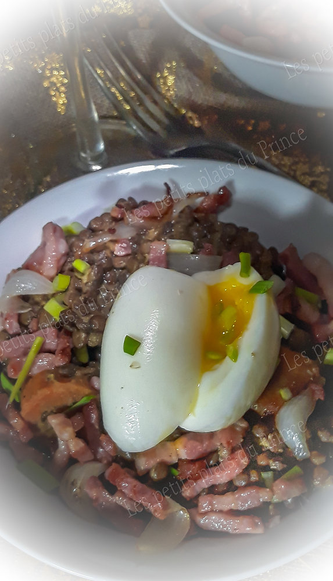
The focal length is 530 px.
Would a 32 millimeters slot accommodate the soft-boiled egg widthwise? nope
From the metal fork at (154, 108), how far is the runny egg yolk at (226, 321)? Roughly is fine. 129 millimeters
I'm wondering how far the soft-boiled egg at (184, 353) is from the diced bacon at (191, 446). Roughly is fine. 34 millimeters
